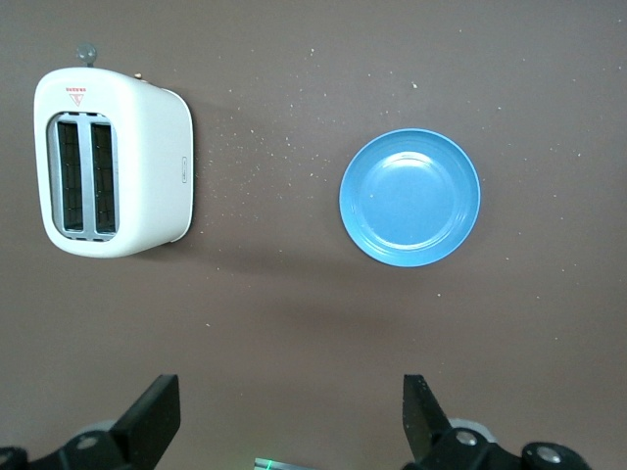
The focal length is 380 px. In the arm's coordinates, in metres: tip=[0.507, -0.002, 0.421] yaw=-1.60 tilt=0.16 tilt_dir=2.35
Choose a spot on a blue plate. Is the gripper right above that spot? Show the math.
Blue plate: pixel (409, 193)
Going straight down, the gripper lands at: (342, 222)
Error right in the picture ~ 0.100 m
Error up in the picture ~ 0.044 m
Picture right, in the arm's axes = (cos(yaw), sin(yaw)) = (cos(-1.60), sin(-1.60)) = (-0.029, -1.000)
Picture up, in the arm's axes = (-sin(yaw), cos(yaw)) = (1.000, -0.029)
Move = error right * picture right + error up * picture up = 0.100 * (-0.029, -1.000) + 0.044 * (1.000, -0.029) = (0.041, -0.101) m
Goal = tip + move = (0.507, -0.002) + (0.041, -0.101) = (0.548, -0.103) m
Length of the move = sqrt(0.041**2 + (-0.101)**2) = 0.109 m
Lined up (within 0.02 m)? 0.109 >= 0.02, so no
